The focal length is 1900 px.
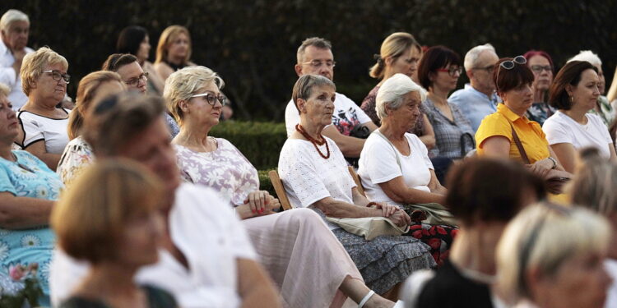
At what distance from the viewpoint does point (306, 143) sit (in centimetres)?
1320

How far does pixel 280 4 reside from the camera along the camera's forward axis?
28922 millimetres

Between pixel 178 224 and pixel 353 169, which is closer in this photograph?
pixel 178 224

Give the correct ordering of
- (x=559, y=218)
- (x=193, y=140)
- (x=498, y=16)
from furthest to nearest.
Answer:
(x=498, y=16) → (x=193, y=140) → (x=559, y=218)

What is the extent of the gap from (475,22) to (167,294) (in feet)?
69.4

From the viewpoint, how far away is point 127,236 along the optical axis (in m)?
5.95

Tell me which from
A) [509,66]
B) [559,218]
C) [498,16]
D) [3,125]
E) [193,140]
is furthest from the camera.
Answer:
[498,16]

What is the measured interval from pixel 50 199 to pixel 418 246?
3.28 metres

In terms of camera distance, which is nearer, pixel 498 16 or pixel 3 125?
pixel 3 125

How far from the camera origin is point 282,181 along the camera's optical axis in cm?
1317

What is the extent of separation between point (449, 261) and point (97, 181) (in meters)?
1.51

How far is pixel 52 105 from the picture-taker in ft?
43.1

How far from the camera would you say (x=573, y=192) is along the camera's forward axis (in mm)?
7520

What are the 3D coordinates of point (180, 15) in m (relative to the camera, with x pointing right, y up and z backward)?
(-1.98, 2.15, -29.36)

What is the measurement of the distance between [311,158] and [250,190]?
0.93 meters

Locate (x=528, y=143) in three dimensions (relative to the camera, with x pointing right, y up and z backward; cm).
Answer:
(167, 8, -1438)

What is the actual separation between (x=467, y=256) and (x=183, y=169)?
5.01 meters

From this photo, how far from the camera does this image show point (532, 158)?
47.0ft

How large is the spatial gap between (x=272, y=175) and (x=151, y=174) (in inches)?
243

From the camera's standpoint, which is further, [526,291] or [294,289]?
[294,289]

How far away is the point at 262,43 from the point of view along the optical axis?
30844 millimetres

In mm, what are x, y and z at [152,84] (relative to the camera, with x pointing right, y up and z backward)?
(-1607, 721, -19562)

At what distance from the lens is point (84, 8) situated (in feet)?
94.9
